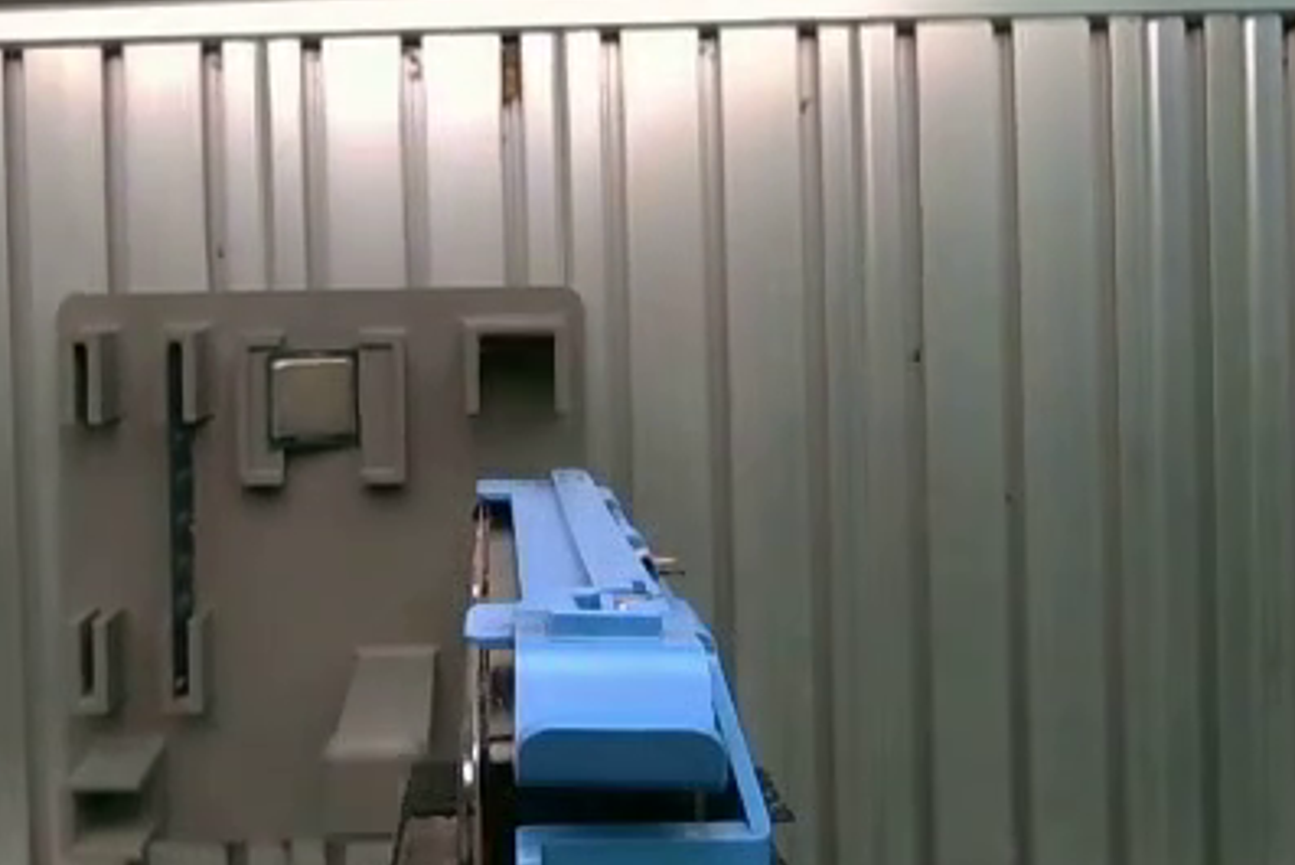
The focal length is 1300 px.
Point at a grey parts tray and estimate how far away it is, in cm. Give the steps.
Pixel: (275, 455)
Opposite edges: (321, 295), (325, 834)
Apparent size = √((325 - 321)² + (834 - 295)²) = 539 px
Real size ≈ 21.5 cm
Depth = focal length × real size / apparent size = 1300 × 21.5 / 539 = 51.9 cm
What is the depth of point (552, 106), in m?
0.522
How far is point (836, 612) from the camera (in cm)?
52.4
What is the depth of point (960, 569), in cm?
52.5
